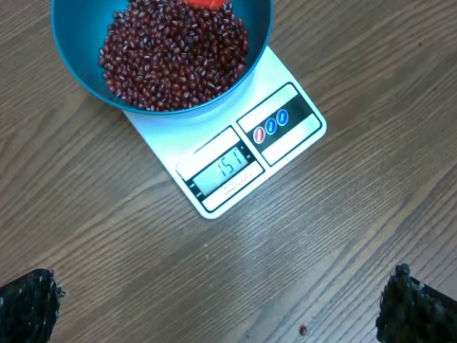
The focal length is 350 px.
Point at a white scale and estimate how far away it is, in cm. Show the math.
Location: (222, 147)
Edge pixels: (167, 168), (293, 75)
Size in the image = √((293 − 167)² + (168 − 75)²) = 157 px
True size ≈ 15.3 cm
Depth = focal length × true size ÷ size in the image = 350 × 15.3 ÷ 157 = 34.1 cm
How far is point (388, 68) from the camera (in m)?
0.365
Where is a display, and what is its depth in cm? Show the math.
Location: (222, 168)
Edge pixels: (198, 188), (241, 154)
Size in the image = √((241 − 198)² + (188 − 154)²) = 55 px
True size ≈ 5.3 cm
Depth = focal length × true size ÷ size in the image = 350 × 5.3 ÷ 55 = 33.7 cm
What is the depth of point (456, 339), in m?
0.069
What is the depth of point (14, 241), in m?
0.333
